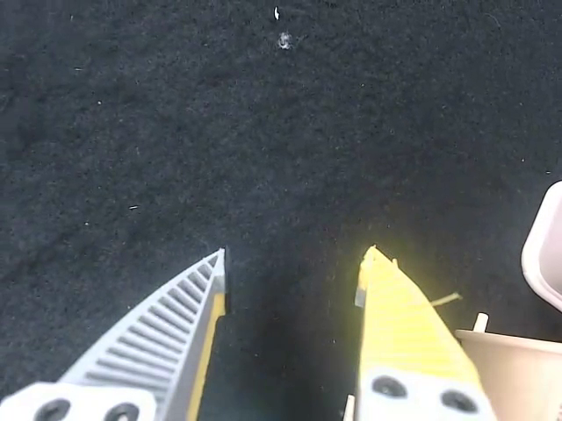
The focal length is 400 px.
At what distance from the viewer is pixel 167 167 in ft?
0.594

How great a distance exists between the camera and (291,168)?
0.193 m

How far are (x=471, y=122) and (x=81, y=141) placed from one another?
200 mm

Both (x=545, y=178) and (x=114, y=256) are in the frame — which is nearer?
(x=114, y=256)

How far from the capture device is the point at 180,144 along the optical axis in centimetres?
18.5

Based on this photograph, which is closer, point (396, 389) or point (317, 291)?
point (396, 389)

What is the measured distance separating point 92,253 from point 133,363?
0.096 metres

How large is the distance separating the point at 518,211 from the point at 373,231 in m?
0.085

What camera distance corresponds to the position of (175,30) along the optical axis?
0.651 ft

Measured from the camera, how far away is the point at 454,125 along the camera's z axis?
0.219 metres

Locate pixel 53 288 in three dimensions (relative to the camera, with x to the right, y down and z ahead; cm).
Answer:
(-8.7, 3.3, 16.0)

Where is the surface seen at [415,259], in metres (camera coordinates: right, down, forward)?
(0.070, 0.026, 0.194)

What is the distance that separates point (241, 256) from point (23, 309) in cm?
8.7

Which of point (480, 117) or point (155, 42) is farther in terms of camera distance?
point (480, 117)

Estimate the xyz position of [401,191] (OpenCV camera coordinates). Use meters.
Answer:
(0.066, -0.007, 0.202)

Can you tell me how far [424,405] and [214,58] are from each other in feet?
0.578

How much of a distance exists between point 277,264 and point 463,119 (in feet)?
0.437

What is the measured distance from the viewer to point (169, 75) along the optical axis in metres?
0.192

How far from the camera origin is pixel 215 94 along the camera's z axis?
19.5 centimetres

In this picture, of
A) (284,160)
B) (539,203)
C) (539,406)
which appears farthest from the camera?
(539,203)

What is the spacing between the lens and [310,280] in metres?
0.181

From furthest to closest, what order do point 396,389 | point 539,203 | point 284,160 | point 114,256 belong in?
1. point 539,203
2. point 284,160
3. point 114,256
4. point 396,389

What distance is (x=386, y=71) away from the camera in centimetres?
21.9
